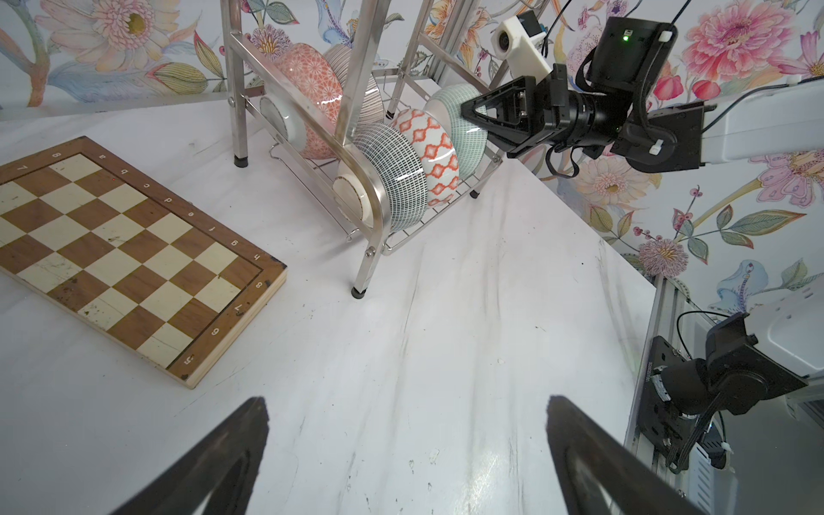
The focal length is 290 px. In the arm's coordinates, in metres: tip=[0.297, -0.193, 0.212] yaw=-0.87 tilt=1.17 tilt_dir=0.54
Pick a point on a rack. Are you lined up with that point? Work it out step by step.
Rack: at (384, 242)
Spot straight below the gripper: (322, 467)
Gap right in the image ≈ 0.018 m
Gap up in the image ≈ 0.160 m
Image right, in the arm's axes = (cos(yaw), sin(yaw)) = (cos(-0.87), sin(-0.87)) = (0.645, -0.764)
Image up, in the arm's axes = (-sin(yaw), cos(yaw)) = (0.764, 0.645)
Move = gap right × image right + gap up × image up = 0.018 × (0.645, -0.764) + 0.160 × (0.764, 0.645) = (0.134, 0.089) m
New position = tip + move = (0.297, -0.193) + (0.134, 0.089) = (0.431, -0.104) m
Distance to move = √(0.134² + 0.089²) = 0.161 m
Lined up (within 0.02 m)? 0.161 ≥ 0.02, so no
